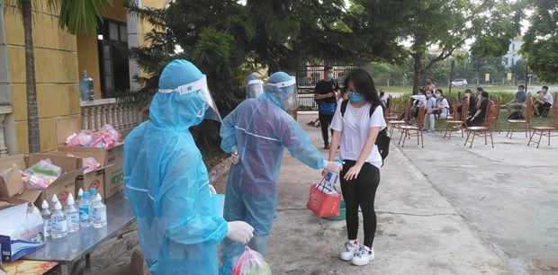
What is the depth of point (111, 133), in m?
4.105
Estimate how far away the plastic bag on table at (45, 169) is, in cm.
329.3
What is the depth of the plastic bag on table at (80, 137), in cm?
397.3
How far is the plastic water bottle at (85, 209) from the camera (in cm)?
288.7
